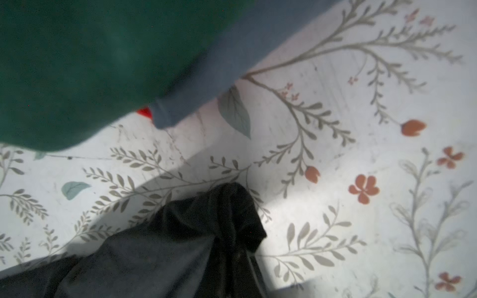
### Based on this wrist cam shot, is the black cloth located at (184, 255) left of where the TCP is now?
yes

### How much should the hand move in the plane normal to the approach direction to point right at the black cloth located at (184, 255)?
left by 1.2 inches; down by 0.9 inches

